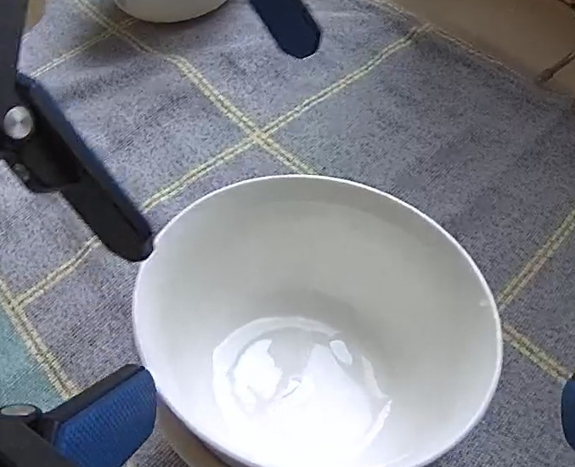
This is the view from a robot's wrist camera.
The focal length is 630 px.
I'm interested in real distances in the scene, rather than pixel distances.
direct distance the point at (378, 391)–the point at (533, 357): 10 centimetres.
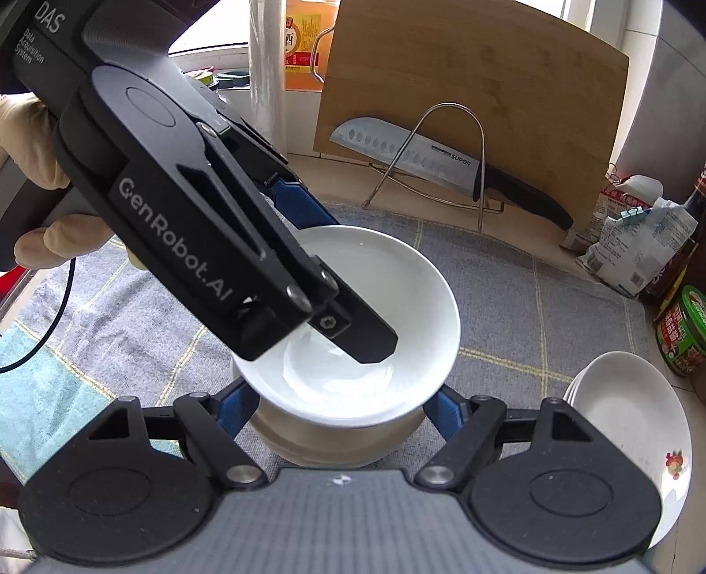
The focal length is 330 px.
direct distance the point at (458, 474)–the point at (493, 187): 34 centimetres.
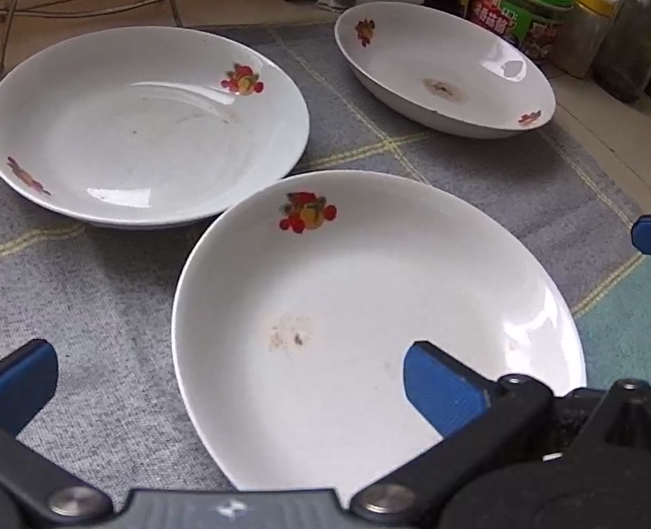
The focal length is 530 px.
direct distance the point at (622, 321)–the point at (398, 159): 18 centimetres.
